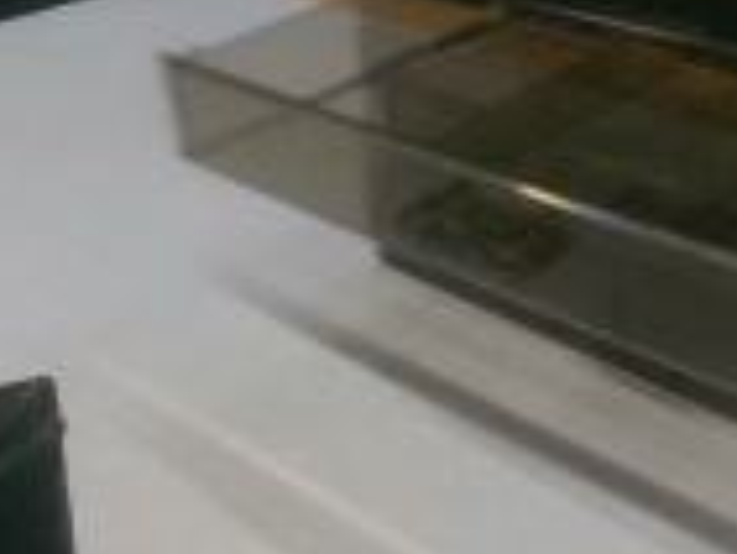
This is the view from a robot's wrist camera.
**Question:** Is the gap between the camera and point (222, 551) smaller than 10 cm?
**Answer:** nope

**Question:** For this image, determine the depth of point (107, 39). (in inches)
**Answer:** 25.3 in

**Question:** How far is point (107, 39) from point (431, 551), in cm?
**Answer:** 44.3 cm

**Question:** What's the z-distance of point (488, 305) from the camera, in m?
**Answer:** 0.370 m

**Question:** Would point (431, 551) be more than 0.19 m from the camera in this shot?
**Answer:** yep

